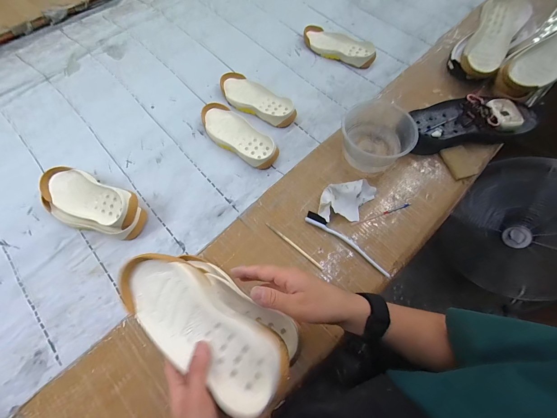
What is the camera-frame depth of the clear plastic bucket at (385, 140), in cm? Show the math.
Opposite edges: (342, 135), (418, 135)
Real size across the view ≈ 15.0 cm
Apparent size = 418 - 342 = 76 px
Focal length ≈ 270 px
Depth = focal length · real size / apparent size = 270 · 15.0 / 76 = 53.3 cm
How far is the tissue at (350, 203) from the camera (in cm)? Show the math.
Opposite edges: (320, 197), (374, 197)
Real size across the view ≈ 10.0 cm
Apparent size = 374 - 320 = 54 px
Depth = focal length · real size / apparent size = 270 · 10.0 / 54 = 50.0 cm
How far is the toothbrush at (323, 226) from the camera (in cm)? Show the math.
Opposite edges: (306, 216), (391, 276)
Real size across the view ≈ 18.1 cm
Apparent size = √((391 - 306)² + (276 - 216)²) = 104 px
Depth = focal length · real size / apparent size = 270 · 18.1 / 104 = 47.0 cm
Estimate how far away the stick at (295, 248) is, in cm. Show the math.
Opposite edges: (266, 223), (323, 270)
Real size across the view ≈ 13.0 cm
Apparent size = √((323 - 266)² + (270 - 223)²) = 74 px
Depth = focal length · real size / apparent size = 270 · 13.0 / 74 = 47.4 cm
